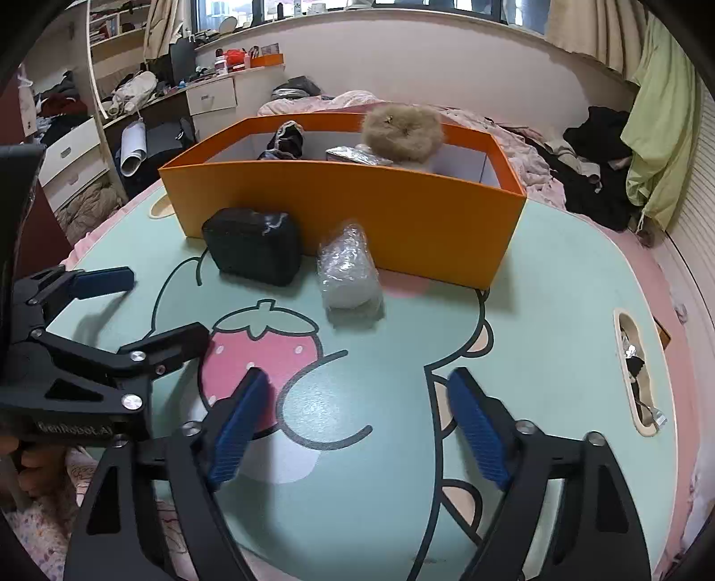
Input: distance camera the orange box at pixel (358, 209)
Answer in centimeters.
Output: Depth: 14.4 centimeters.
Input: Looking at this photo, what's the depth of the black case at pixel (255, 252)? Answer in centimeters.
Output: The camera is 15.1 centimeters from the black case at pixel (255, 252).
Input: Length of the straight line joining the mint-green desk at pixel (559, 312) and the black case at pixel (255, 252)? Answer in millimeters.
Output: It's about 201 millimeters.
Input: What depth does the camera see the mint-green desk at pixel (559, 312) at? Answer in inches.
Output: Somewhere near 6.1 inches.
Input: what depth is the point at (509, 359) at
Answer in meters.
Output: That's 0.135 meters.
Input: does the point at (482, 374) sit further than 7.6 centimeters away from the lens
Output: yep
